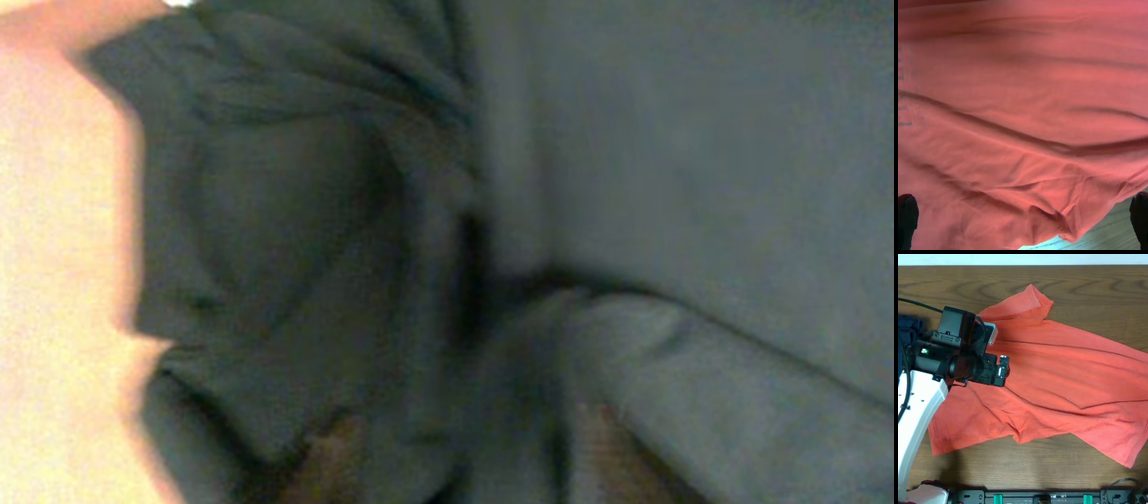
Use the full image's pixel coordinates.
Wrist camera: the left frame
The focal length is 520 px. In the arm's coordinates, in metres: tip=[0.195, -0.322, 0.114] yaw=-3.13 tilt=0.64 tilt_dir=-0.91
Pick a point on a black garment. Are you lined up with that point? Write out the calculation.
Black garment: at (683, 179)
Spot straight below the gripper: (609, 355)
Error right in the image ≈ 0.032 m
Error up in the image ≈ 0.079 m
Image right, in the arm's axes = (cos(yaw), sin(yaw)) = (cos(-3.13), sin(-3.13)) = (-1.000, -0.012)
Image up, in the arm's axes = (-sin(yaw), cos(yaw)) = (0.012, -1.000)
Move = error right × image right + error up × image up = 0.032 × (-1.000, -0.012) + 0.079 × (0.012, -1.000) = (-0.031, -0.079) m
Goal = tip + move = (0.195, -0.322) + (-0.031, -0.079) = (0.164, -0.401) m
Distance to move = √((-0.031)² + (-0.079)²) = 0.085 m
Lined up (within 0.02 m)? 0.085 ≥ 0.02, so no
